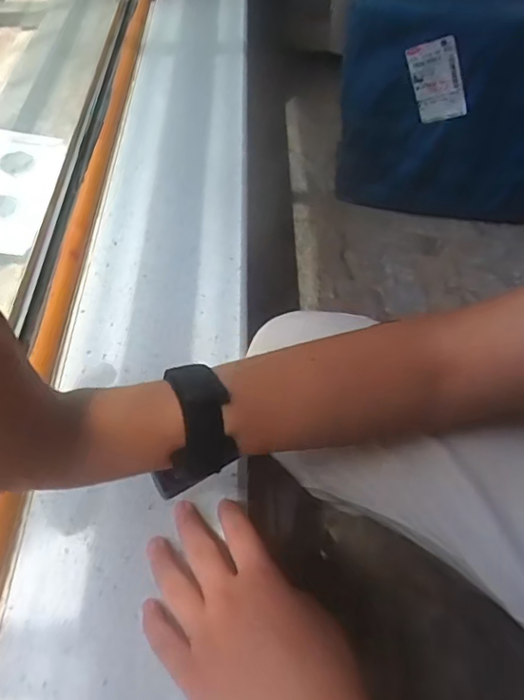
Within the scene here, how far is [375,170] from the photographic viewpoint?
3.241 ft

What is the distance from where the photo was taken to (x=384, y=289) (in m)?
0.940

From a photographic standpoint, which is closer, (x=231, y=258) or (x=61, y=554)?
(x=61, y=554)

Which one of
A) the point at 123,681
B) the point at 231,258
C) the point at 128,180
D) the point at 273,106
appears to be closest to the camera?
the point at 123,681

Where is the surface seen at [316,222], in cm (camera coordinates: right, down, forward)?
(10.7, -25.4, 104.1)

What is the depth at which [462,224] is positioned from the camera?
103.5cm

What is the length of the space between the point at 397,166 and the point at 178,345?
69.6cm

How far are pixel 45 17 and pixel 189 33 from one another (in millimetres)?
249

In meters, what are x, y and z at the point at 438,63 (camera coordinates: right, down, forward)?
(0.277, -0.450, 0.815)

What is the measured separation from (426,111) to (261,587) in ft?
2.719

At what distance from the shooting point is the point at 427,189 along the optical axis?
0.999m

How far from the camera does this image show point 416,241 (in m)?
0.994

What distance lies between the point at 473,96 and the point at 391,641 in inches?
31.44

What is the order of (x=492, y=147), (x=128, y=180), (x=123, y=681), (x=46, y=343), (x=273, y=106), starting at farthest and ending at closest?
(x=273, y=106)
(x=492, y=147)
(x=128, y=180)
(x=46, y=343)
(x=123, y=681)

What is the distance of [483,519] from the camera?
355 mm

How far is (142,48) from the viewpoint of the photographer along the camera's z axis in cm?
75.9

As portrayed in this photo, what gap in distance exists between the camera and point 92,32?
76.9 cm

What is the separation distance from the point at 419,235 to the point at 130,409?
0.852 metres

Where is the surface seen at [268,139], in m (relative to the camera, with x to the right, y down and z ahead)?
(0.014, -0.456, 1.132)

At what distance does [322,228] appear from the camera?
103.7 cm

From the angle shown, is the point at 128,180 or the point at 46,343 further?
the point at 128,180

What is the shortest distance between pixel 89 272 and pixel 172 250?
0.270 feet

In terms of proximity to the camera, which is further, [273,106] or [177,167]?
[273,106]
